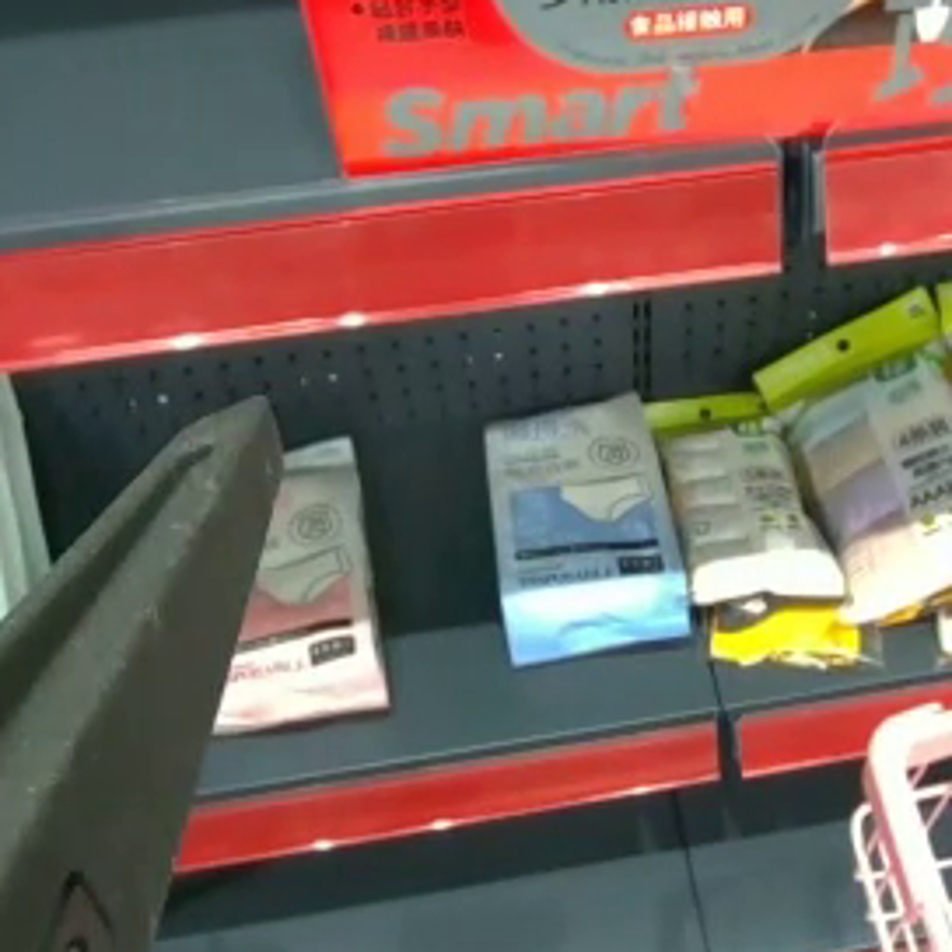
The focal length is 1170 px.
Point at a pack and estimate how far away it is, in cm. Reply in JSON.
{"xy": [596, 596], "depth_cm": 72.4}
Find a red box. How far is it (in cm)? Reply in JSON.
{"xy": [579, 1], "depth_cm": 34.6}
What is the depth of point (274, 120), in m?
0.409
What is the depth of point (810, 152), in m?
0.393
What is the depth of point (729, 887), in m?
1.043
